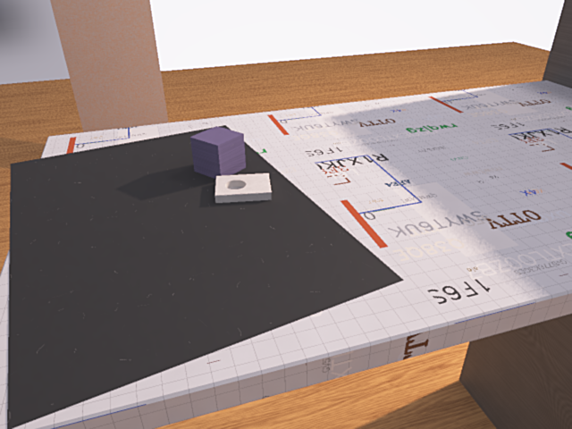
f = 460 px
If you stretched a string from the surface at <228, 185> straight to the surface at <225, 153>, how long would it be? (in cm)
Approx. 4 centimetres

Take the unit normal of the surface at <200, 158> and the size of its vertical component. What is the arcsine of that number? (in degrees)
Approx. 0°

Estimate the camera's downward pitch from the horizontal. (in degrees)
Approx. 31°

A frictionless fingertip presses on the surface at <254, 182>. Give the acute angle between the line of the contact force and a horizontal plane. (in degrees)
Approx. 90°

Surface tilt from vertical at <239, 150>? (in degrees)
Approx. 0°

